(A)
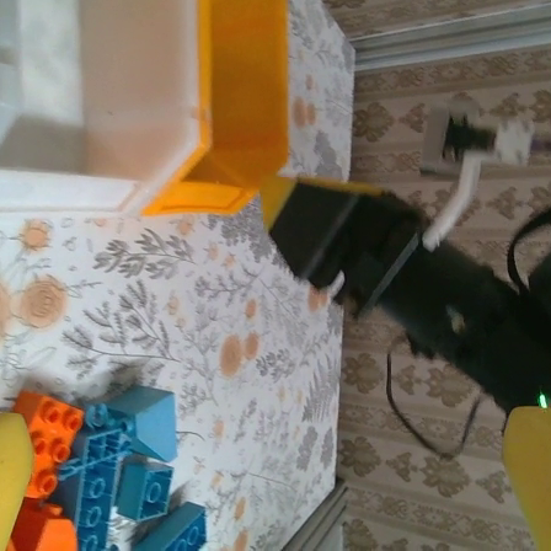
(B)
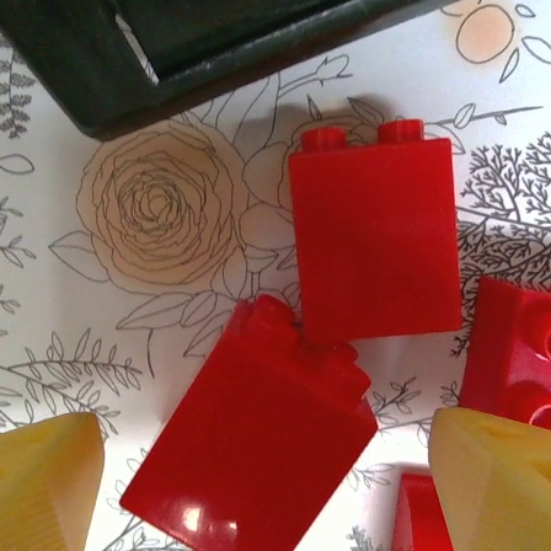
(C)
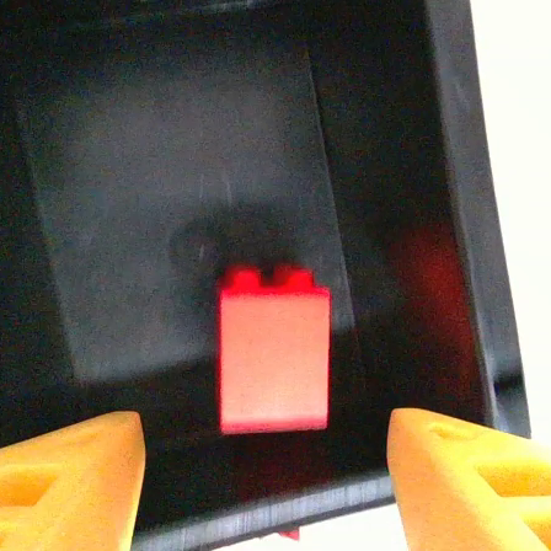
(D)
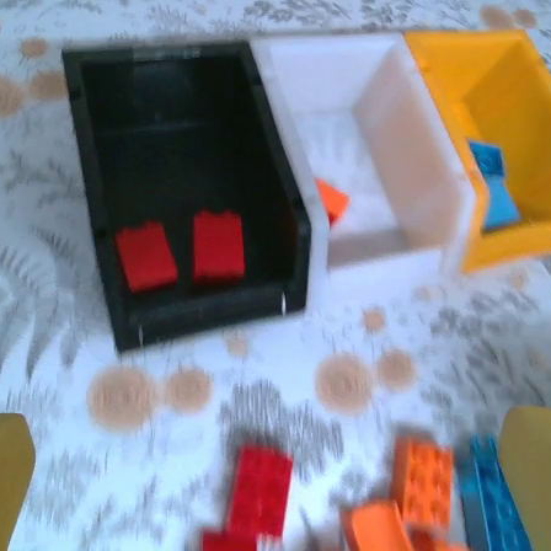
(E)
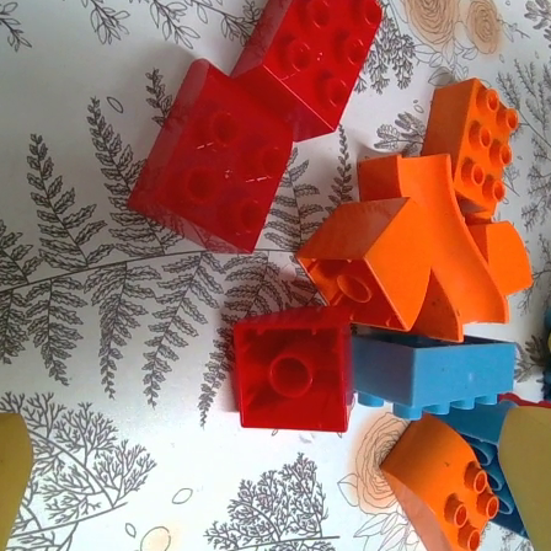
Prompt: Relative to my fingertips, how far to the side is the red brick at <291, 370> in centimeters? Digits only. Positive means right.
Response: +0.8

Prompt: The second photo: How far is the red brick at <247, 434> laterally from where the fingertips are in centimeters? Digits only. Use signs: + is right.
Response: -0.4

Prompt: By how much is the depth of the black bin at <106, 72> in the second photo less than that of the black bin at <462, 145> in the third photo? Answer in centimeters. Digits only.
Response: 2.2

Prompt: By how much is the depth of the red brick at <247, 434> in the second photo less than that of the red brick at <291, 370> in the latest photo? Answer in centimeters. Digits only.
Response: 4.7

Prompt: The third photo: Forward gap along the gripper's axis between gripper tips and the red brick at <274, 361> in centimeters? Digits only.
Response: 3.8

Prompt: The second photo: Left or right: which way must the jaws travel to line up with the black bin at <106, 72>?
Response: left

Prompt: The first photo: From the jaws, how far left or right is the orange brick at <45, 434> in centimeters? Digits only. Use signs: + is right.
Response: -11.4

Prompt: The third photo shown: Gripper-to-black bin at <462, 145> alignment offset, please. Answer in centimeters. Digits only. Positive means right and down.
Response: [+3.9, -5.0]

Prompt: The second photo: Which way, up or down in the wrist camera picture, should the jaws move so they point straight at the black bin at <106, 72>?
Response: up

